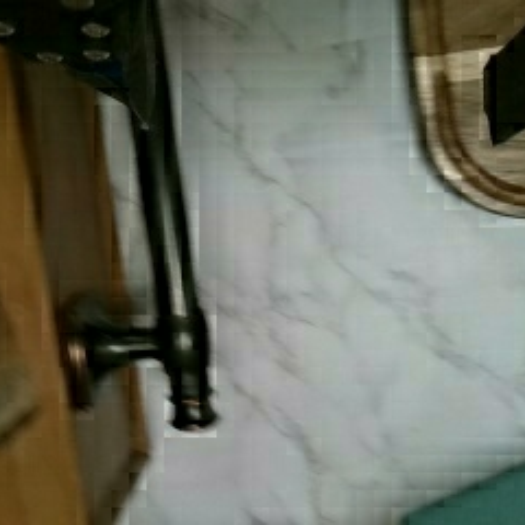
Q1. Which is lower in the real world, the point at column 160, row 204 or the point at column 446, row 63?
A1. point at column 446, row 63

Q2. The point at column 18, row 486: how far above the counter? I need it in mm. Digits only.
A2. 128

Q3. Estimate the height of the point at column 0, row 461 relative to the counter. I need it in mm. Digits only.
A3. 128

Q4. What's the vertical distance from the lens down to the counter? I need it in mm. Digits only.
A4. 387

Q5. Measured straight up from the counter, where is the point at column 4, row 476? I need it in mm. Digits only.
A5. 128

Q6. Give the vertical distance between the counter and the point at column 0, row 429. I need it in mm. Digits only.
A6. 164

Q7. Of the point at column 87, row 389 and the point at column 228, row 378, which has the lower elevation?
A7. point at column 228, row 378

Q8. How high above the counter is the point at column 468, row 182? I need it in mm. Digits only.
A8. 15

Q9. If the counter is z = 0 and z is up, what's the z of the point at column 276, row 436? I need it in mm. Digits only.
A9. 0

